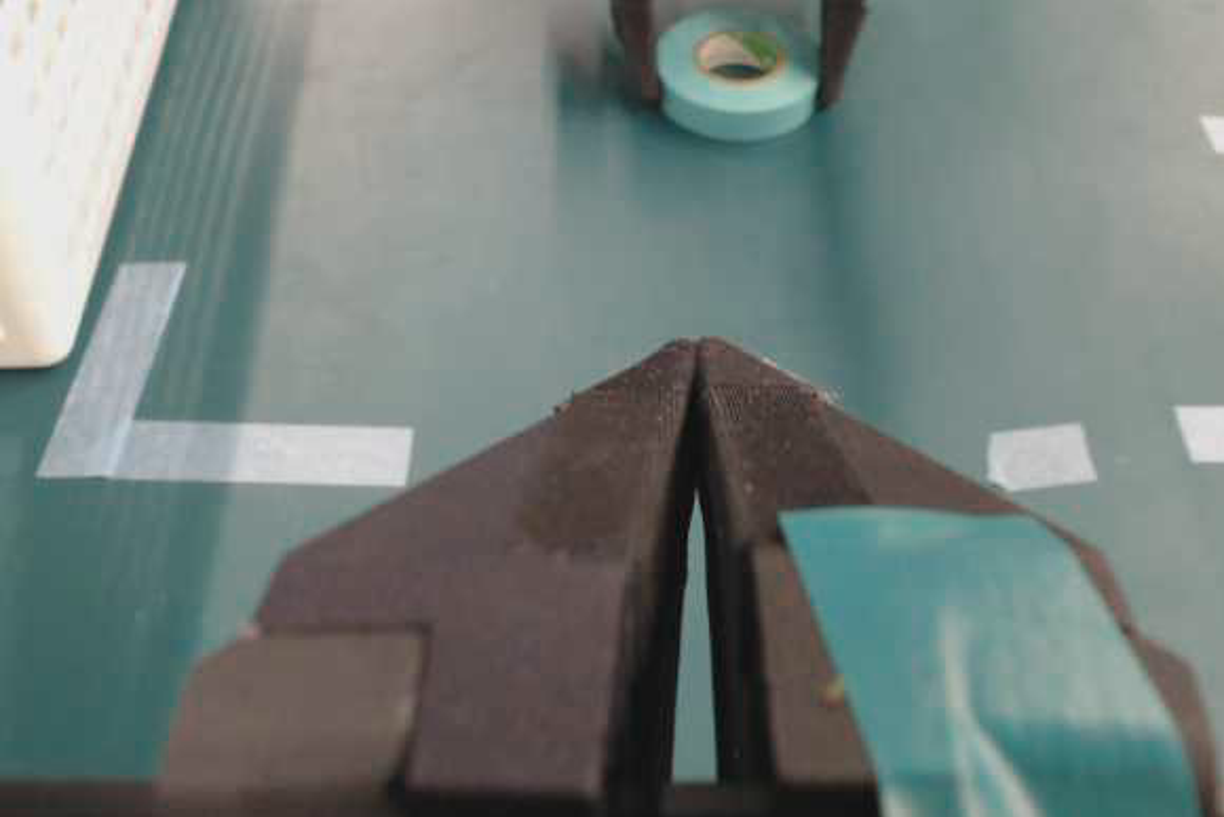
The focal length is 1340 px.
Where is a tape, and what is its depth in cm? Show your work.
Pixel: (739, 70)
Edge pixels: (661, 76), (817, 76)
Span in pixels = 817 - 661 = 156 px
Physical span ≈ 4.8 cm
Depth = focal length × physical span / span in pixels = 1340 × 4.8 / 156 = 41.2 cm
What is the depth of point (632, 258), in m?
0.369
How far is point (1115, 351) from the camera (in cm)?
35.4
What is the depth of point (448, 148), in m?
0.397
